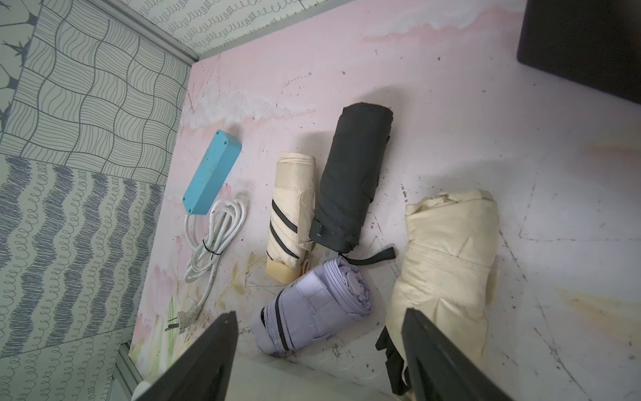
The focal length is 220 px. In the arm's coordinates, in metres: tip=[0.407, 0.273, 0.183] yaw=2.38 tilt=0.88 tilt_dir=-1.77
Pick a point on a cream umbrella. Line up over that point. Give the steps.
Cream umbrella: at (451, 250)
Where the gripper would land: (392, 292)
Gap right in the image ≈ 0.047 m
Gap up in the image ≈ 0.032 m
Image right, in the arm's axes = (cos(yaw), sin(yaw)) = (cos(2.38), sin(2.38)) = (-0.724, 0.690)
Image up, in the arm's axes = (-sin(yaw), cos(yaw)) = (-0.690, -0.724)
Move = gap right * image right + gap up * image up = 0.047 * (-0.724, 0.690) + 0.032 * (-0.690, -0.724) = (-0.056, 0.009) m
Goal = tip + move = (0.407, 0.273) + (-0.056, 0.009) = (0.351, 0.282) m
Length of the move = sqrt((-0.056)^2 + 0.009^2) = 0.057 m
Lined up before moving (within 0.02 m)? 0.057 >= 0.02, so no
